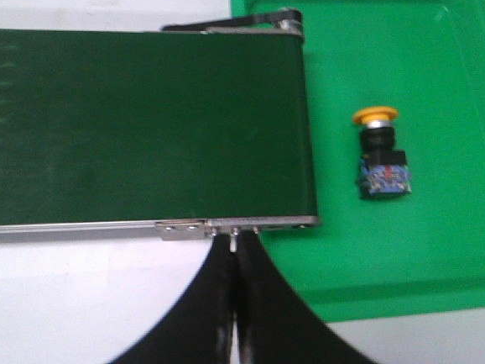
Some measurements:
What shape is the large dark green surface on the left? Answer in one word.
Rectangle
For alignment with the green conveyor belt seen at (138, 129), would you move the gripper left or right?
left
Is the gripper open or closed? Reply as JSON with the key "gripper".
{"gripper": "closed"}
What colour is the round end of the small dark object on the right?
Orange-yellow
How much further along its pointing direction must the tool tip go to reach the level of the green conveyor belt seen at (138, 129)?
18.2 centimeters
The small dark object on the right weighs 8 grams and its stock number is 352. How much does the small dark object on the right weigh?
8 grams
